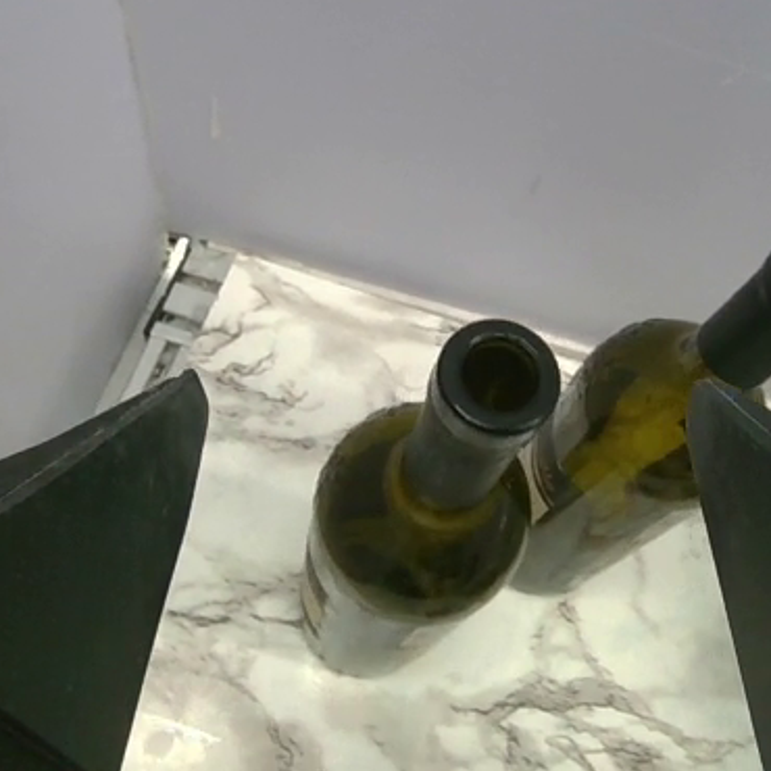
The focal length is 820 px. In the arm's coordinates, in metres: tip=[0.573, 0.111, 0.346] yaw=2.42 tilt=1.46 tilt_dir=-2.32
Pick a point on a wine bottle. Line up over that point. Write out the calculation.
Wine bottle: pixel (421, 503)
Spot straight below the gripper: (358, 581)
Offset right in the picture ~ 0.014 m
Offset up in the picture ~ 0.015 m
Picture right, in the arm's axes = (cos(yaw), sin(yaw)) = (cos(2.42), sin(2.42)) = (-0.751, 0.661)
Picture up, in the arm's axes = (-sin(yaw), cos(yaw)) = (-0.661, -0.751)
Move = offset right * picture right + offset up * picture up = 0.014 * (-0.751, 0.661) + 0.015 * (-0.661, -0.751) = (-0.020, -0.002) m
Goal = tip + move = (0.573, 0.111) + (-0.020, -0.002) = (0.553, 0.109) m
Length of the move = sqrt((-0.020)**2 + (-0.002)**2) = 0.02010 m
Lined up already (within 0.02 m)? 0.02010 >= 0.02, so no
